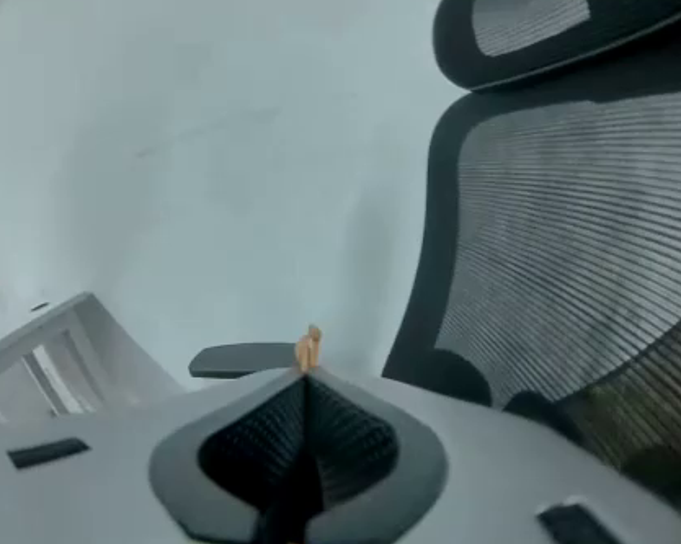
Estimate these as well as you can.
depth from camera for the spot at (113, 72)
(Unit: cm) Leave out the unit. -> 31.3
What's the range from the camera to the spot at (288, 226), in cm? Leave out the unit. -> 48.6
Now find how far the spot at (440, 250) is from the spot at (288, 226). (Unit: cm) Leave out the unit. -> 29.2
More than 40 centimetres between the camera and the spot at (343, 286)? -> yes
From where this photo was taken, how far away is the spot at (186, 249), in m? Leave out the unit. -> 0.486
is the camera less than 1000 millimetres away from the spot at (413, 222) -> yes
